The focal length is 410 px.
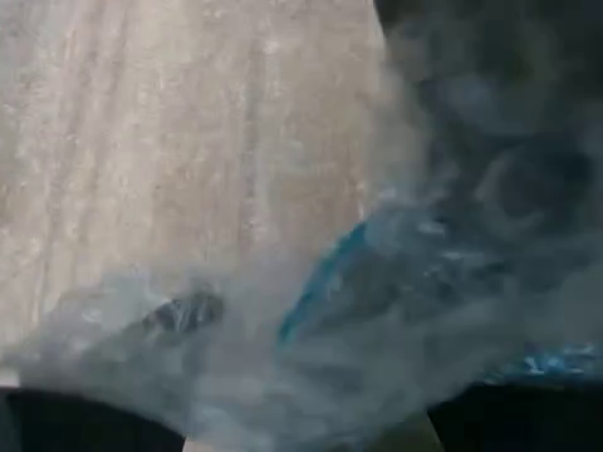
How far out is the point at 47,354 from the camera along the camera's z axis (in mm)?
148

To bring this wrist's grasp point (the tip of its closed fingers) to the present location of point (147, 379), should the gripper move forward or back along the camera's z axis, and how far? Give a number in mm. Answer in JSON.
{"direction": "back", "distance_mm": 49}

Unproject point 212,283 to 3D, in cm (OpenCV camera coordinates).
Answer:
(-3.3, 2.1, 14.9)

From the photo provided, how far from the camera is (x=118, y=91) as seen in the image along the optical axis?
0.162m

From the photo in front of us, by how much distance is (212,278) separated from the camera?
150 millimetres

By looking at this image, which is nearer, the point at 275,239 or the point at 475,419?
the point at 475,419

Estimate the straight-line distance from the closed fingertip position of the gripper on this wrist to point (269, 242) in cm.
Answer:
4.9

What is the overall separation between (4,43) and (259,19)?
10.9 centimetres

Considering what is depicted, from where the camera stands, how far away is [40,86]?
0.525ft

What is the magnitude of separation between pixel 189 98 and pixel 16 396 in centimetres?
15.0

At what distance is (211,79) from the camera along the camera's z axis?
16.6cm

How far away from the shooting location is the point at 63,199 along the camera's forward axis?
0.158 m

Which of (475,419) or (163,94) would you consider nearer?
(475,419)

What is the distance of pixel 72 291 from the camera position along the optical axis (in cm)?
15.2

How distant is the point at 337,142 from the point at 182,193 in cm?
6.5

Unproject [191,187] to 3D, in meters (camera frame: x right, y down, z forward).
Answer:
(-0.044, -0.015, 0.160)

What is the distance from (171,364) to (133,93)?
13.0 cm

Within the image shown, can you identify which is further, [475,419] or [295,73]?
[295,73]

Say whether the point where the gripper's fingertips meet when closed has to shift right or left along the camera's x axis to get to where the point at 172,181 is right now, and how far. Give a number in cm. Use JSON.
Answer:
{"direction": "left", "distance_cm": 5.2}

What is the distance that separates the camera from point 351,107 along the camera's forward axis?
164mm

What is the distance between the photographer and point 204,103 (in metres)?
0.165

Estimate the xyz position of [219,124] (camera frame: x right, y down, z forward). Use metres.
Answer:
(-0.034, -0.041, 0.164)

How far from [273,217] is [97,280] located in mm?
74

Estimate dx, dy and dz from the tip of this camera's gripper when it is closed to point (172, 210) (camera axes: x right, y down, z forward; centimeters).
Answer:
(-5.2, -2.5, 4.9)

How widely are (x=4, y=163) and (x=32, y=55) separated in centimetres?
4.7
